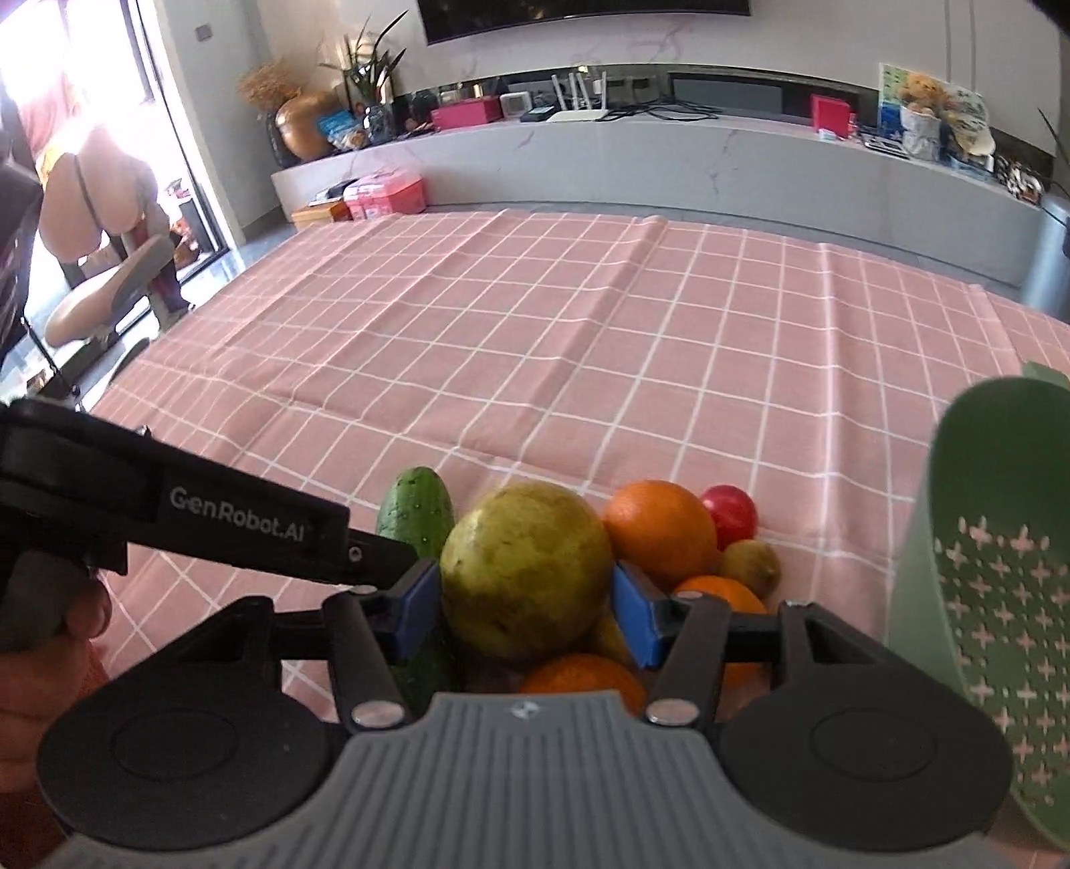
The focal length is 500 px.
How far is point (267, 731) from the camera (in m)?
0.049
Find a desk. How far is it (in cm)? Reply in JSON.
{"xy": [536, 321], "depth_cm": 35.1}
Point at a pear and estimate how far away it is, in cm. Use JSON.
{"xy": [525, 569], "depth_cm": 15.0}
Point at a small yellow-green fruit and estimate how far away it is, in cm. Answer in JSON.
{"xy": [753, 567], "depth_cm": 17.3}
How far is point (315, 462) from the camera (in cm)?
28.4
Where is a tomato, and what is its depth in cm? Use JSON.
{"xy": [731, 513], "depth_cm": 19.2}
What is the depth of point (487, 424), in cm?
27.9
